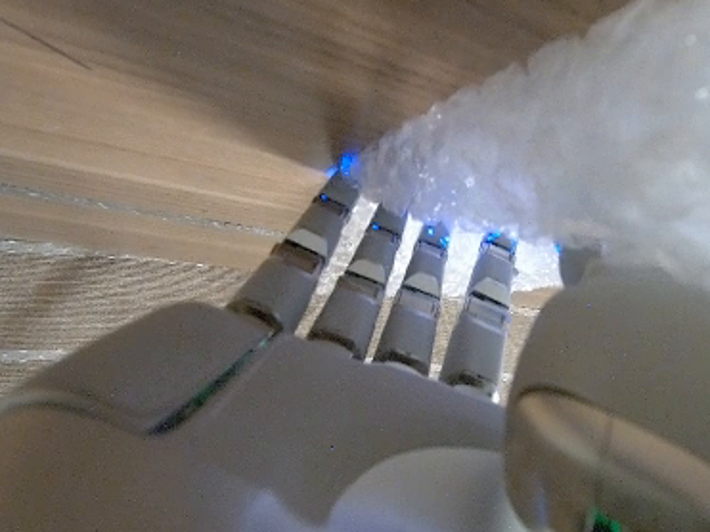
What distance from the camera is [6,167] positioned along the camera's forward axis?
0.251m

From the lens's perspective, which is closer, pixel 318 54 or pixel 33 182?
pixel 318 54

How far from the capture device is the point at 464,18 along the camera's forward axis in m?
0.084

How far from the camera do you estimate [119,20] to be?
10.9cm

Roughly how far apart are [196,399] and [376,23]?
0.246 ft

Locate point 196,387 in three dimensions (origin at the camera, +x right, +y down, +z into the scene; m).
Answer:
(-0.022, 0.016, 0.067)

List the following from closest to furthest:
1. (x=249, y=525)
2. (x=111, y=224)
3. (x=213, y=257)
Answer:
(x=249, y=525), (x=111, y=224), (x=213, y=257)

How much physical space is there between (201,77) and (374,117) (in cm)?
4.8

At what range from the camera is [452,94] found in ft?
0.353

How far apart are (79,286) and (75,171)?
365 millimetres

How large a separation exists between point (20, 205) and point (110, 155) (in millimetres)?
191

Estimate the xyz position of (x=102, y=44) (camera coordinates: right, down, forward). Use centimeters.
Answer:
(-6.1, -5.1, 12.1)

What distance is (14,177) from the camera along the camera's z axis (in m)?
0.270

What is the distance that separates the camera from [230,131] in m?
0.161

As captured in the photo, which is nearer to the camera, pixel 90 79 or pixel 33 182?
pixel 90 79

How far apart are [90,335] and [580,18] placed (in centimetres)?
59.9

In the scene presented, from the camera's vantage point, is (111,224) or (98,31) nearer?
(98,31)

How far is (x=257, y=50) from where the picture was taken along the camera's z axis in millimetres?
110

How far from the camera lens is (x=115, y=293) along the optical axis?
56.4cm

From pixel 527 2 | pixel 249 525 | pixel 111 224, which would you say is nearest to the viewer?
pixel 249 525

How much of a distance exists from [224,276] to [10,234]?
0.203 metres

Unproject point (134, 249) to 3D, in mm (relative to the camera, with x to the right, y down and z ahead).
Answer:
(-229, -16, 512)

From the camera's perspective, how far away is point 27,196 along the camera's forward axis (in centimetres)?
31.3
